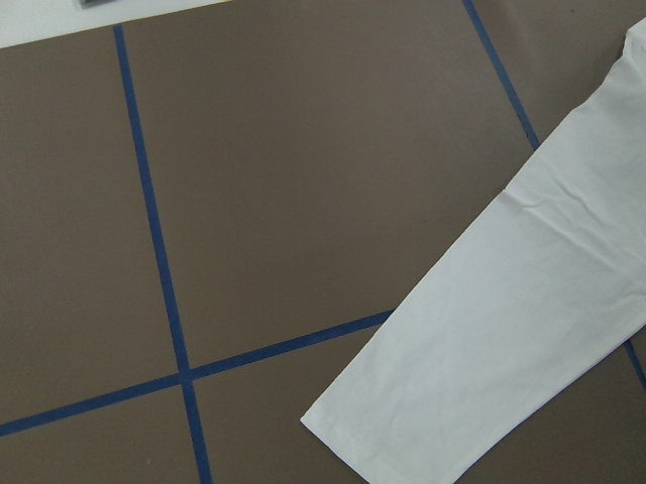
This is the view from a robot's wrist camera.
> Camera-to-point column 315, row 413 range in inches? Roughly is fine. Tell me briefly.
Roughly 16 inches.
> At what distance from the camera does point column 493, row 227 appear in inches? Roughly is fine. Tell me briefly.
I'd estimate 18 inches.
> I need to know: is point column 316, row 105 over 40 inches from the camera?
No.
